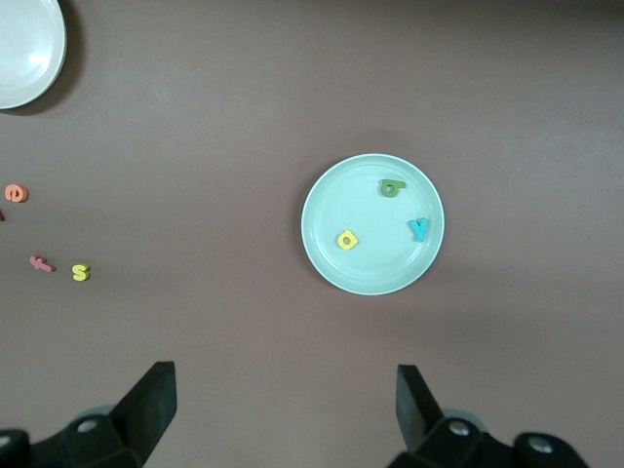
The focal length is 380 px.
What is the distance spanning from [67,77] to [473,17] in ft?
1.838

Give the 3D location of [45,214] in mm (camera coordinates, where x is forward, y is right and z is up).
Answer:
(552, -398, 31)

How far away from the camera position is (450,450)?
95mm

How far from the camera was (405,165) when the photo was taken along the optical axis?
0.512 meters

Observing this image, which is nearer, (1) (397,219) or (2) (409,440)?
(2) (409,440)

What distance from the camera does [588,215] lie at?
541 mm

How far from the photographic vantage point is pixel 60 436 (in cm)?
10.2

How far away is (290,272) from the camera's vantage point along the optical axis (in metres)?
0.562

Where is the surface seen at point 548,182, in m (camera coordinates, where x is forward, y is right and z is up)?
(0.534, 0.334, 0.075)

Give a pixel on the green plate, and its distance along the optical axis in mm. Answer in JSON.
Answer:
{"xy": [375, 268], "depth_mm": 553}

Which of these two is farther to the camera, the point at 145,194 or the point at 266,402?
the point at 266,402

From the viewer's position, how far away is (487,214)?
0.543 m

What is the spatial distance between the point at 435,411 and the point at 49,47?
633 mm

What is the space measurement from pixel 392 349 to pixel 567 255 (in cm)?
29.4

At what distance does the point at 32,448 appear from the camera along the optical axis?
105mm

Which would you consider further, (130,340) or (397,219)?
(130,340)

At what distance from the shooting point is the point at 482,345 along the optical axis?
0.577m

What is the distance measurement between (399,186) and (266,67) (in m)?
0.245
